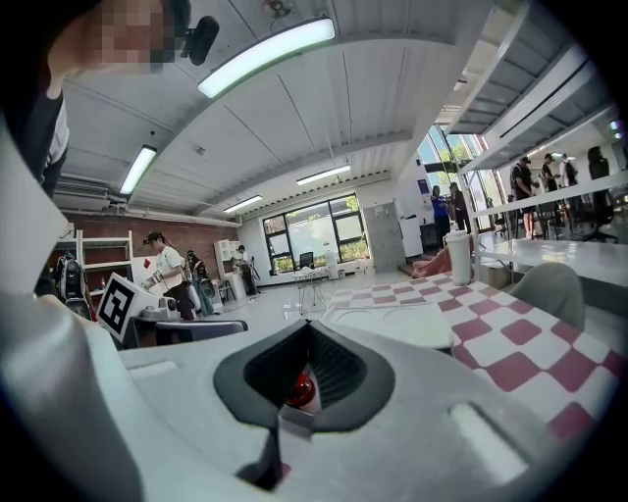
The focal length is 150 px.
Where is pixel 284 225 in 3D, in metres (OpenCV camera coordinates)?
(-0.852, -0.728, 4.576)

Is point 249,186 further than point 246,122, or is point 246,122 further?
point 249,186

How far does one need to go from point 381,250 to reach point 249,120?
13.152 feet

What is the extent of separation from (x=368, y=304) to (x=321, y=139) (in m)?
2.82

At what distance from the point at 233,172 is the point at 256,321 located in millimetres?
2963

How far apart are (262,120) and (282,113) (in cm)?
29.0

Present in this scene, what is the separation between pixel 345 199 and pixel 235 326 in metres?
4.53

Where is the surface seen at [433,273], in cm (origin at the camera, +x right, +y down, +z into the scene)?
(136.6, 28.0, 137.6)

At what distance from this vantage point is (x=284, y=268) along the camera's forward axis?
4.61 metres

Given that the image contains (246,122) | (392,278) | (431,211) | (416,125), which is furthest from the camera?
(431,211)

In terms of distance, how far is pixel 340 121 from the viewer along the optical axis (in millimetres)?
1909

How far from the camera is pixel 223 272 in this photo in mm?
4288

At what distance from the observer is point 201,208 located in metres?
3.54

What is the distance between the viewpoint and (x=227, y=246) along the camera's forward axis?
457.6 cm

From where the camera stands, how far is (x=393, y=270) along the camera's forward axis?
3.75m

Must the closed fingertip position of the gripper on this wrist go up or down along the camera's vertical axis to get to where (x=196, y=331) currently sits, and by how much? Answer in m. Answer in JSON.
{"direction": "down", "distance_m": 0.045}

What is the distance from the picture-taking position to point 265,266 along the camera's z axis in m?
4.68

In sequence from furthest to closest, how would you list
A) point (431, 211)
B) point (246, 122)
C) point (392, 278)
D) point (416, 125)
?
point (431, 211)
point (392, 278)
point (416, 125)
point (246, 122)

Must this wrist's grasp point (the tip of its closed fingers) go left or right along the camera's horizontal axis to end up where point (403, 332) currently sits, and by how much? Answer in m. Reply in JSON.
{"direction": "right", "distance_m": 0.156}

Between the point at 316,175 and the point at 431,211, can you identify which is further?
the point at 431,211

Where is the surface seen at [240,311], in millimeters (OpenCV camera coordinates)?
(-1599, 1440, 3046)

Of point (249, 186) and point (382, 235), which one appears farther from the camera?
point (382, 235)

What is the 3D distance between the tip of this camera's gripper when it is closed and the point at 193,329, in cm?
13.8

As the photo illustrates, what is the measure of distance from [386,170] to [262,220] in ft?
13.72

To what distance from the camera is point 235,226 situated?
490.1 cm

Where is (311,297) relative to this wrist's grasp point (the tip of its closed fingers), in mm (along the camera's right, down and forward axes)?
(14, 1009, 2979)

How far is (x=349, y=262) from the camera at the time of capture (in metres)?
4.26
